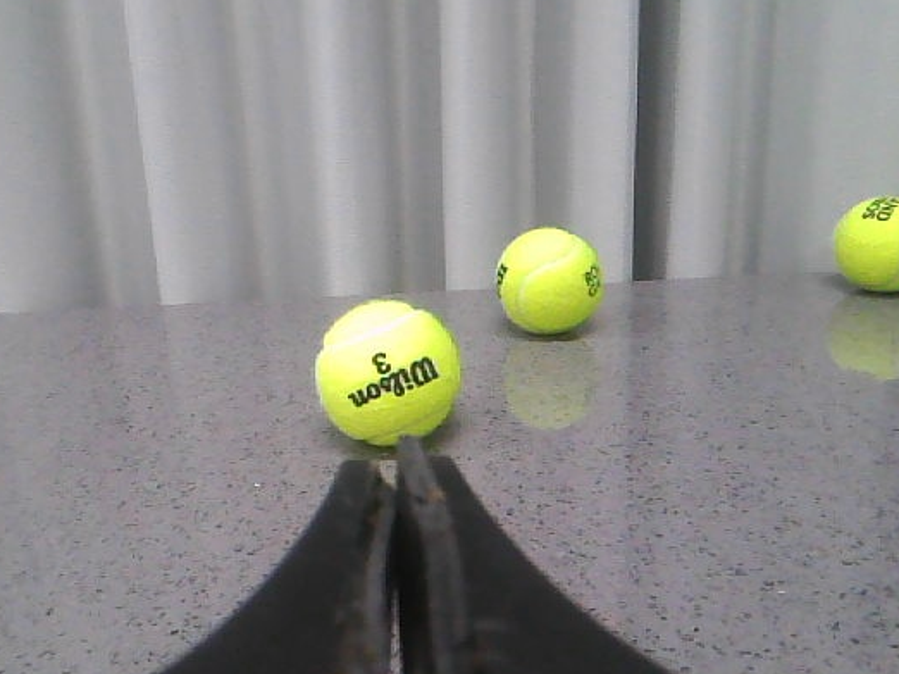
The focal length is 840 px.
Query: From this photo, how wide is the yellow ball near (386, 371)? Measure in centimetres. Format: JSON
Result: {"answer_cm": 7}
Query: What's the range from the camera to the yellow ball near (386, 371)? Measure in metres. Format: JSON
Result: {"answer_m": 0.37}
